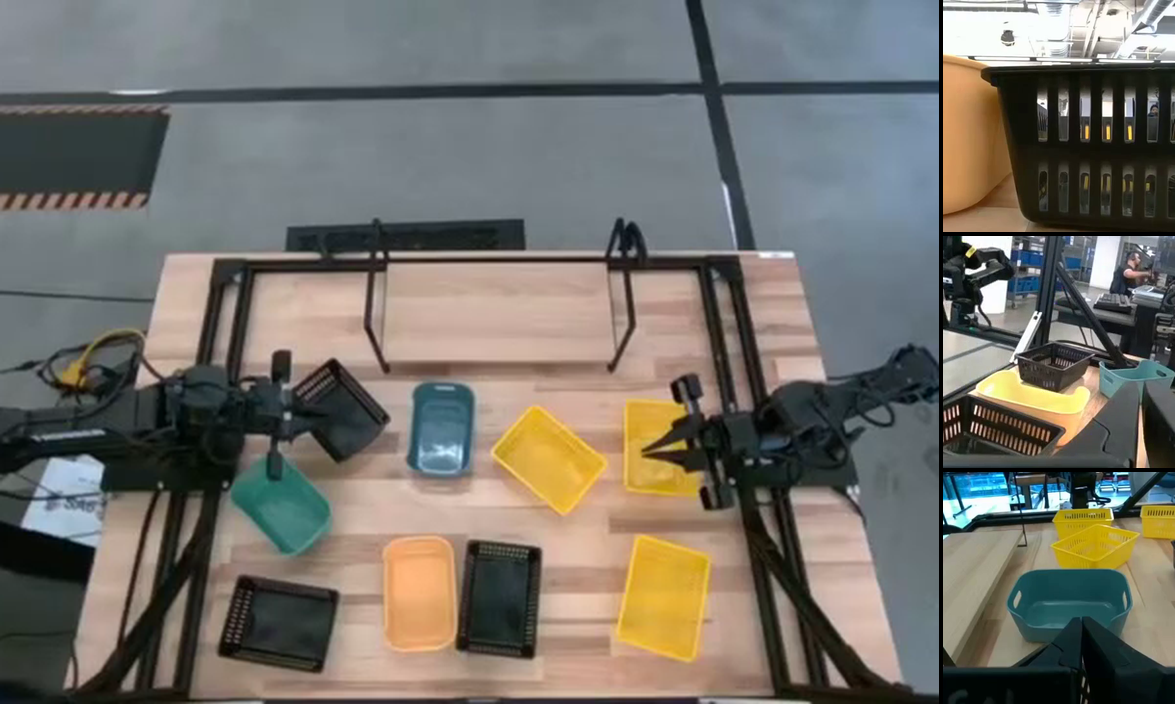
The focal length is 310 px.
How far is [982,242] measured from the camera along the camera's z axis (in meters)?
4.89

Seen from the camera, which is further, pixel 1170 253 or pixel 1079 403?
pixel 1170 253

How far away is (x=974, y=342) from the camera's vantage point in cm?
389.4

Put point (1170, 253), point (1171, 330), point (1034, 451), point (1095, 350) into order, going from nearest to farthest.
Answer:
point (1034, 451), point (1171, 330), point (1095, 350), point (1170, 253)

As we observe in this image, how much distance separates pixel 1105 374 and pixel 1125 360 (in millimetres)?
183

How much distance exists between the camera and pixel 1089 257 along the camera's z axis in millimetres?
5183

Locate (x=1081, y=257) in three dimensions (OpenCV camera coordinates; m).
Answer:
(0.385, -1.591, 5.207)

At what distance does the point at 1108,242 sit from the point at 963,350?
3.03 m

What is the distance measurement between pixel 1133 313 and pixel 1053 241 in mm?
577

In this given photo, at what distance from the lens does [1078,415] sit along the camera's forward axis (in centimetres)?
44.3

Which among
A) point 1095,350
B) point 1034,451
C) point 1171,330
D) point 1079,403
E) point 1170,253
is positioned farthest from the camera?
point 1170,253

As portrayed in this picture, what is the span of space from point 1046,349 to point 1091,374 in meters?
0.12

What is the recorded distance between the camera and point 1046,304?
81.2 cm

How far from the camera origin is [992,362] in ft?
10.93

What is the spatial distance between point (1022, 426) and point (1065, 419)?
5.8cm

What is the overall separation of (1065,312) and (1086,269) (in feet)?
13.85

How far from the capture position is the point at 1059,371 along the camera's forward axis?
2.006ft

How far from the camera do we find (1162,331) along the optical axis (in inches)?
22.88

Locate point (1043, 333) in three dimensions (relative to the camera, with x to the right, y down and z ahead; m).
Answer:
(-0.037, -0.049, 0.846)

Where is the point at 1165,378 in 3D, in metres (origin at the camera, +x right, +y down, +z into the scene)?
(0.225, 0.055, 0.630)

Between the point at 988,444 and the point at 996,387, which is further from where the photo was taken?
the point at 996,387

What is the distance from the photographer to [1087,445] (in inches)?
2.42
